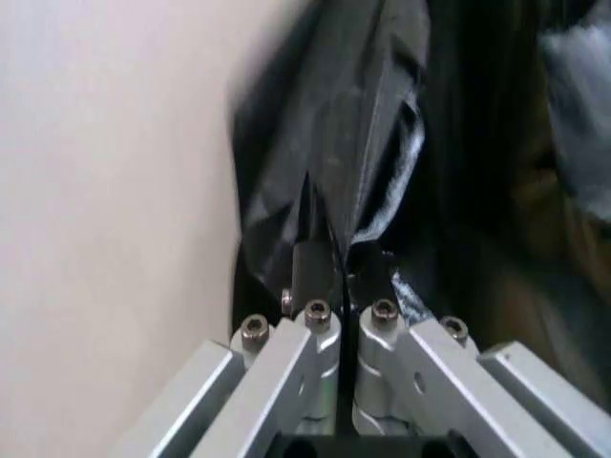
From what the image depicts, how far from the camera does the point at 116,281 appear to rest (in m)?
0.290

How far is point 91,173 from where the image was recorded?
25.1cm

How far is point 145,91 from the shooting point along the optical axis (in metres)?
0.241

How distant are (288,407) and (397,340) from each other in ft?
0.107

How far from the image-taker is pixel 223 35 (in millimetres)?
243

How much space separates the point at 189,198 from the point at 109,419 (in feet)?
0.743

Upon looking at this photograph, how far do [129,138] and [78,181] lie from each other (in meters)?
0.049

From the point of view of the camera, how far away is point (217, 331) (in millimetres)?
343

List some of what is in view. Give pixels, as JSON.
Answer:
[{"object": "bag", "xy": [382, 114]}]

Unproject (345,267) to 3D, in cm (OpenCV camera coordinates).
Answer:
(1.5, 1.0, 10.9)

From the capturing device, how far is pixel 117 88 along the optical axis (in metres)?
0.235

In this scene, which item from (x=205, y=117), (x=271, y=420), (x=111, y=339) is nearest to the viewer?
(x=271, y=420)

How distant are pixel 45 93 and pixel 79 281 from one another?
0.125 metres

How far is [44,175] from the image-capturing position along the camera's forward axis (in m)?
0.242

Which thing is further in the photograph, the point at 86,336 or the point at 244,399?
the point at 86,336

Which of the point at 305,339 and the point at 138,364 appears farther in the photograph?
the point at 138,364

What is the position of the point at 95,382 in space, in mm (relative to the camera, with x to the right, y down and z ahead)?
(-220, 120, 324)

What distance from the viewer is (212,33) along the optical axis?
24.0 centimetres
